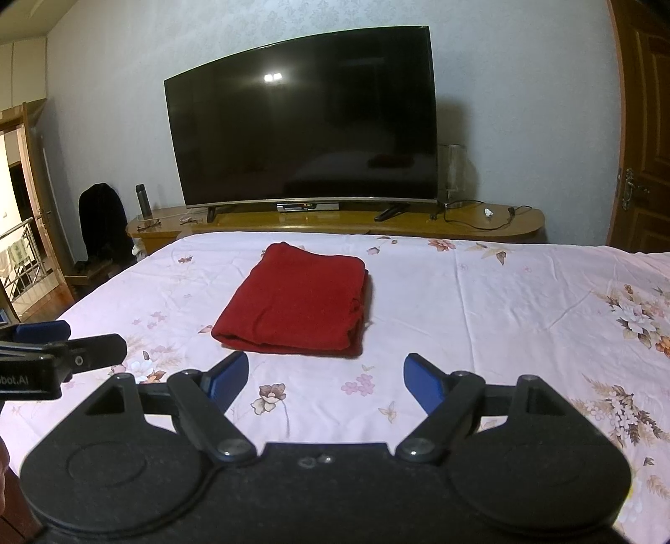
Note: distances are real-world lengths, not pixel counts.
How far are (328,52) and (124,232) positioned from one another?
1.85 metres

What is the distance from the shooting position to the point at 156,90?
138.5 cm

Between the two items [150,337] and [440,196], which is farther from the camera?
[440,196]

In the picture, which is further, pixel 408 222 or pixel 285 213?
pixel 285 213

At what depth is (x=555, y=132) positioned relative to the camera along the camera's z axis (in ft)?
3.24

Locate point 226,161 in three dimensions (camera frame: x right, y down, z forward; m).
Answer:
(-0.451, -0.551, 1.251)

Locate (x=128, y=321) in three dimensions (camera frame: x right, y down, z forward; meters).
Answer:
(-0.400, 0.071, 0.527)

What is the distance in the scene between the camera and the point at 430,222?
1.08 m

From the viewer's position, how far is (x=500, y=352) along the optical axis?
0.39 metres

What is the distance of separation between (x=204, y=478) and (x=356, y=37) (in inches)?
48.67

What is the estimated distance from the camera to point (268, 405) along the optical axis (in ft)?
1.18

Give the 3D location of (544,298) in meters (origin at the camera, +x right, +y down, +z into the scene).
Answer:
(0.408, 0.024, 0.485)

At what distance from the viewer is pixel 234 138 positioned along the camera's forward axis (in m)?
1.19

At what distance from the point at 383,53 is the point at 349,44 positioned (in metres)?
0.13

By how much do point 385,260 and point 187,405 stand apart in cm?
62.1

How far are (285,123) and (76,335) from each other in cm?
103.1

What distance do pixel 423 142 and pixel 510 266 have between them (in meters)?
0.63

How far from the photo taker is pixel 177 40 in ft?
3.92

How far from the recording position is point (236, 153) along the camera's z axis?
122.0cm

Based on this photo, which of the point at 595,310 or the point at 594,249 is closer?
the point at 595,310

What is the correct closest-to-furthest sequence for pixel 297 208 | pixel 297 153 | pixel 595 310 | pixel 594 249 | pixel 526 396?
pixel 526 396
pixel 595 310
pixel 594 249
pixel 297 153
pixel 297 208

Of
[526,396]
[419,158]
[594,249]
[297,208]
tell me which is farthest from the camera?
[297,208]

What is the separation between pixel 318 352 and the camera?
17.01 inches
